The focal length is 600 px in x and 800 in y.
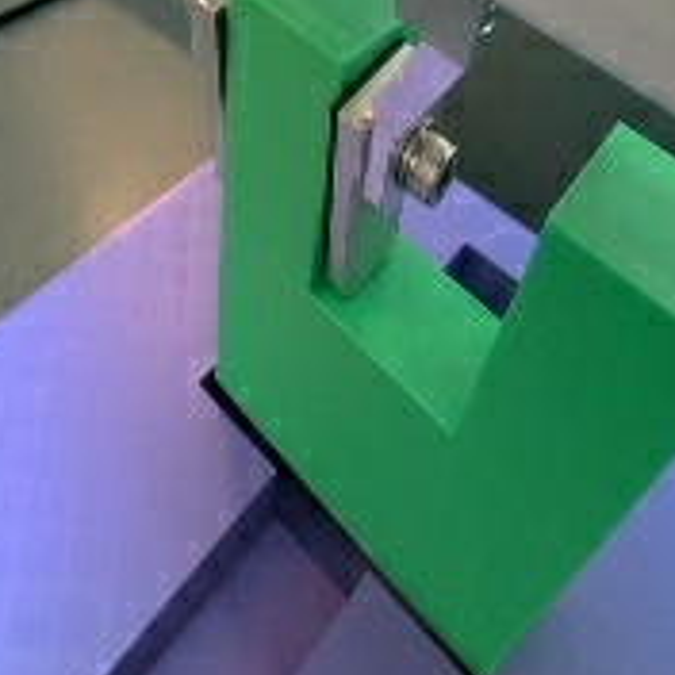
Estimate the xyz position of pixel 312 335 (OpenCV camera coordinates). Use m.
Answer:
(-0.006, 0.000, 0.147)

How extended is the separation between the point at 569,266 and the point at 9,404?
16.0cm

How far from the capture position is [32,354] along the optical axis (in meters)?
0.186

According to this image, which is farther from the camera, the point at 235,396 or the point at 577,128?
the point at 577,128

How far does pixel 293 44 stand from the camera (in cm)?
11.3

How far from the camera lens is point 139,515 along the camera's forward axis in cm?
16.5

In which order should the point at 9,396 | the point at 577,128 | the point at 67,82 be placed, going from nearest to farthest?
the point at 9,396 → the point at 577,128 → the point at 67,82

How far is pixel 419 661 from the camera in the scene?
0.514 ft

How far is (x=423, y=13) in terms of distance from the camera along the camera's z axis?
0.098 m

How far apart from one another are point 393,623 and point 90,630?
7.9cm

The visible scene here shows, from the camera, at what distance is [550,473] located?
11.6 cm

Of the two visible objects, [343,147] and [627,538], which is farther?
[627,538]

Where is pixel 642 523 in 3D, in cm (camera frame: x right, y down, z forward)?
(8.9, 4.1, 18.7)

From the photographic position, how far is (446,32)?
0.097 m

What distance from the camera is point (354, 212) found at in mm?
126

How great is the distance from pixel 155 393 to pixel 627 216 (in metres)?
0.137

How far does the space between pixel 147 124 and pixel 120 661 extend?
0.257m

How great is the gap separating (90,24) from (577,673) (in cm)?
39.6

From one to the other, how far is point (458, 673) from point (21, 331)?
0.509 feet

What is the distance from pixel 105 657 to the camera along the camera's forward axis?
144mm

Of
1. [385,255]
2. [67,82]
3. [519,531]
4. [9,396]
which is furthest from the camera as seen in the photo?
[67,82]

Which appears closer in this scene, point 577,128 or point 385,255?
point 385,255

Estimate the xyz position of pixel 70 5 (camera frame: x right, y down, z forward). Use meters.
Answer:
(-0.188, -0.177, 0.401)
